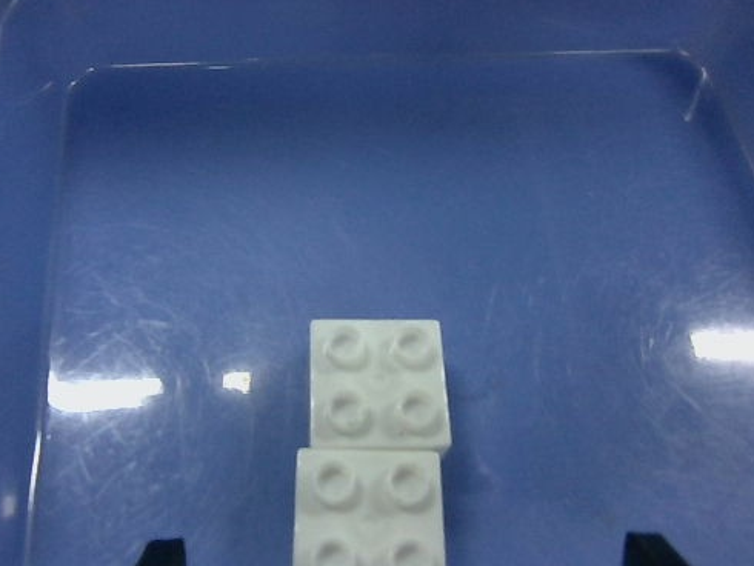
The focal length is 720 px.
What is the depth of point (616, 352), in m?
0.20
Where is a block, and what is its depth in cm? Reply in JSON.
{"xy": [370, 506], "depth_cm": 15.5}
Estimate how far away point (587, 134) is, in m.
0.23
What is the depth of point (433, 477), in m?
0.16
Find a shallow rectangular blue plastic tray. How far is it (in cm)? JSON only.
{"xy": [557, 148], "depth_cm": 23.1}
